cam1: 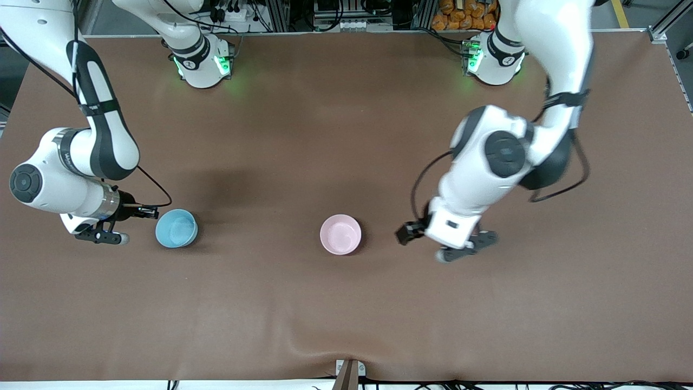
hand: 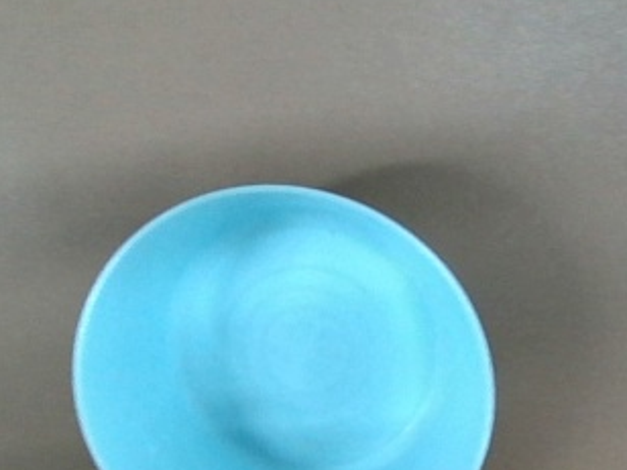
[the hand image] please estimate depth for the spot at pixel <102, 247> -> 0.268m
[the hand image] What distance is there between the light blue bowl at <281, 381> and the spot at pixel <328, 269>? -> 0.042m
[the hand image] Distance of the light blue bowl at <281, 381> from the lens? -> 0.259m
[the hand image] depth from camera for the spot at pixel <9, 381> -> 0.282m
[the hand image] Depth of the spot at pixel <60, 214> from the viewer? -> 0.269m
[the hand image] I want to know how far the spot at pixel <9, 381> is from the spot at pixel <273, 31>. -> 0.152m
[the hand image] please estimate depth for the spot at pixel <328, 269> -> 0.249m
